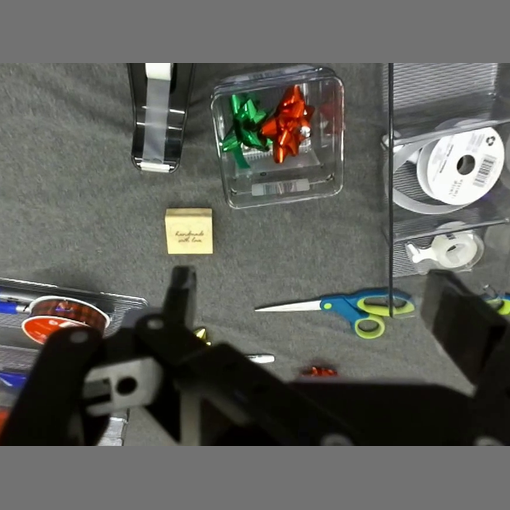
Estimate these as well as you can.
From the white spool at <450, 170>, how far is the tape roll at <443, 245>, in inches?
Roughly 4.3in.

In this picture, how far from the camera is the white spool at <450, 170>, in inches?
16.8in from the camera.

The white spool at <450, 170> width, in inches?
Around 3.5in, I'd say.

